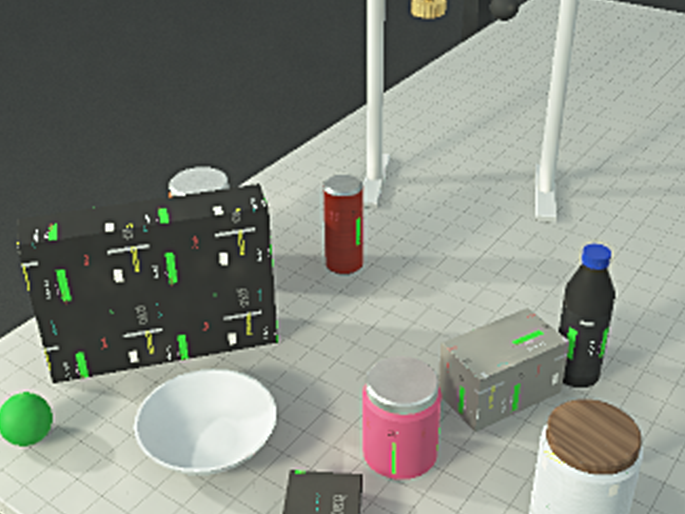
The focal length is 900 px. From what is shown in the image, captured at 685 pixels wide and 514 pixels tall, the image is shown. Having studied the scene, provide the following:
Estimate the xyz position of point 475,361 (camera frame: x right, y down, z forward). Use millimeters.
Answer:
(143, 112, 972)

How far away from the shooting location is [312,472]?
2.990 ft

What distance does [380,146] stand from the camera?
1396 mm

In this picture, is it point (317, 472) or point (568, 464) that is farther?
point (317, 472)

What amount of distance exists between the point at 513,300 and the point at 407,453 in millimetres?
349

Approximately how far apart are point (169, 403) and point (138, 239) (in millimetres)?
188

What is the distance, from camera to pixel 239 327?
109.1 centimetres

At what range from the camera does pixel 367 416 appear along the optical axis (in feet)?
2.98

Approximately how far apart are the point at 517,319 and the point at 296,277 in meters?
0.34

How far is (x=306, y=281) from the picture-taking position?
1.23 m

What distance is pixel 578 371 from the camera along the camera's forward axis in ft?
3.40

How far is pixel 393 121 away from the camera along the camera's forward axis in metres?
1.63

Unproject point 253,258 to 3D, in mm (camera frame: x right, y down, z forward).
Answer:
(-103, 1, 1040)

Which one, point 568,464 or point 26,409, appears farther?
point 26,409

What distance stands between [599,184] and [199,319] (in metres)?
0.71

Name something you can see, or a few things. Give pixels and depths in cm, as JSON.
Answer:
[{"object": "jar", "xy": [584, 481], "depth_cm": 78.7}, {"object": "bowl", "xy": [205, 422], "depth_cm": 100.4}, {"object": "box", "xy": [150, 281], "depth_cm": 102.0}]

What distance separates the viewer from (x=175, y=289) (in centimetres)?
103.5
